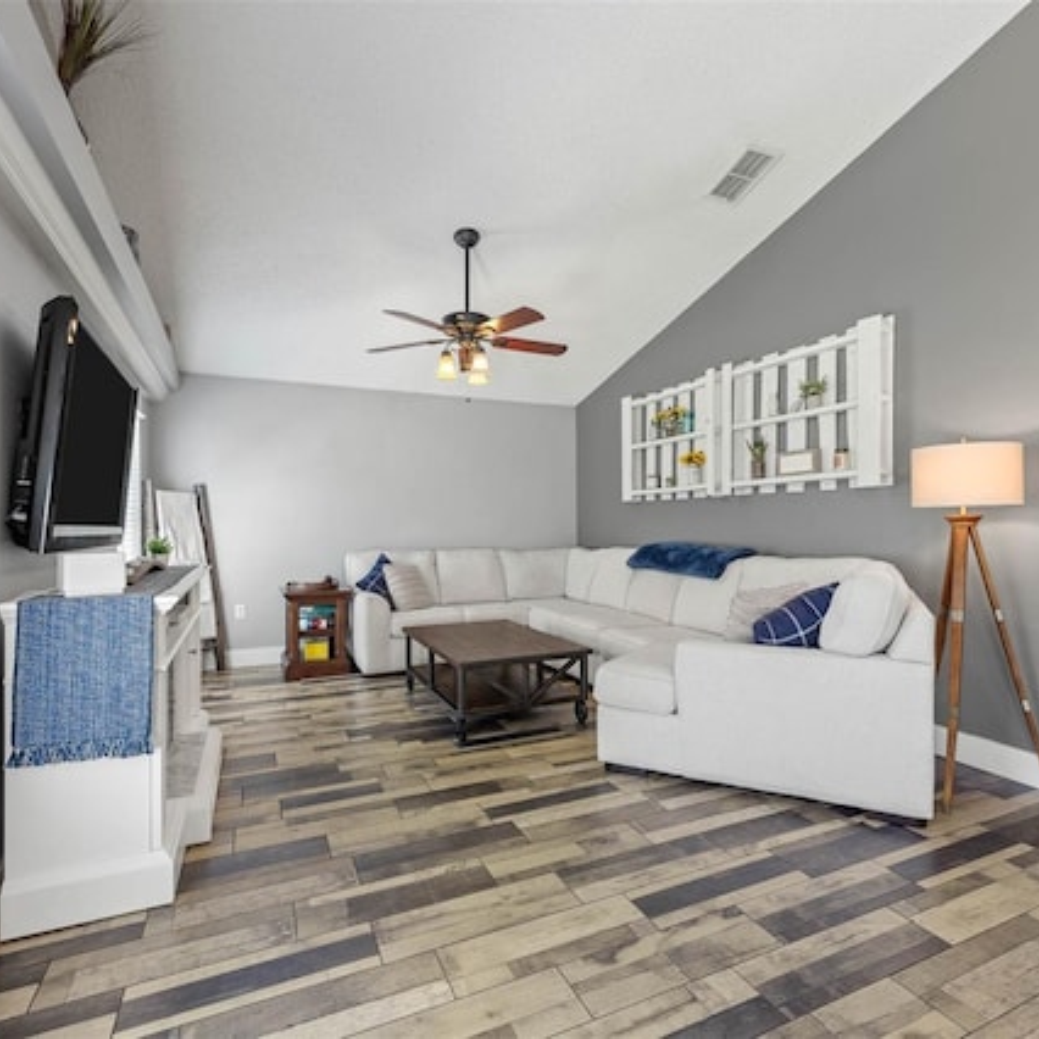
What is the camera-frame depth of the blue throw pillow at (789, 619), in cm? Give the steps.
Edges: (752, 642), (837, 583)
Real span across the line of sight ~ 42.6 cm
Apparent span = sqrt((837 - 752)**2 + (642 - 583)**2) = 103 px
Focal length ~ 680 px
Distance = focal length * real span / apparent span = 680 * 42.6 / 103 = 281.2 cm
